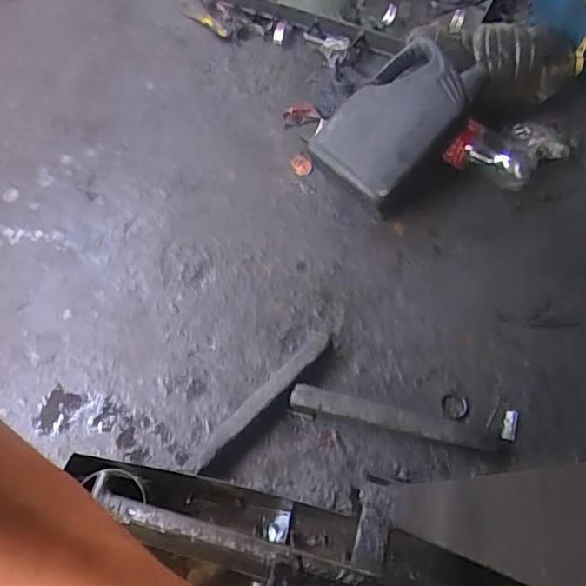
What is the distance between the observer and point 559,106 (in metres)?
1.235

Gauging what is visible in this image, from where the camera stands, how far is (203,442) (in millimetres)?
920

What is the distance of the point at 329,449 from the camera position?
0.933m

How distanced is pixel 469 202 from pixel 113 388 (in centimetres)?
77.5

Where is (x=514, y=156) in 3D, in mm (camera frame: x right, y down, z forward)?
(434, -267, 1129)

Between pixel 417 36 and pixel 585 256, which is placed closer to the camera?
pixel 585 256

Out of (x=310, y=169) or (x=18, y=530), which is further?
(x=310, y=169)

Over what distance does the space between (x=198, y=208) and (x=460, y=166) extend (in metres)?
0.544

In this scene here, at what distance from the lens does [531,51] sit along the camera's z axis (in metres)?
1.179

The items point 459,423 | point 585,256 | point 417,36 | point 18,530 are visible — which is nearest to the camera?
point 18,530

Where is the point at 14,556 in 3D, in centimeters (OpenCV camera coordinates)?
(-9.8, 9.3, 20.3)

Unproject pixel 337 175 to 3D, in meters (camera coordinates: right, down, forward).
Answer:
(0.090, -0.236, 1.152)

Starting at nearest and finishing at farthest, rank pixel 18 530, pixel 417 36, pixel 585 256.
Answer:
1. pixel 18 530
2. pixel 585 256
3. pixel 417 36

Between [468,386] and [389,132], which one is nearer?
[468,386]

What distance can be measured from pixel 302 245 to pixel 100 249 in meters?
0.402

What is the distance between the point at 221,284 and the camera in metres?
1.098

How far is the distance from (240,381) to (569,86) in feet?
3.092

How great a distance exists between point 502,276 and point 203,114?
0.754 meters

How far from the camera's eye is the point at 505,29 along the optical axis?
1.185 meters

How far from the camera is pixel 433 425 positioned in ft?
3.004

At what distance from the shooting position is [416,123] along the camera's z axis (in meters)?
1.079

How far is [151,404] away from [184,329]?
0.150m

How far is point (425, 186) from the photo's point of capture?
1.159m
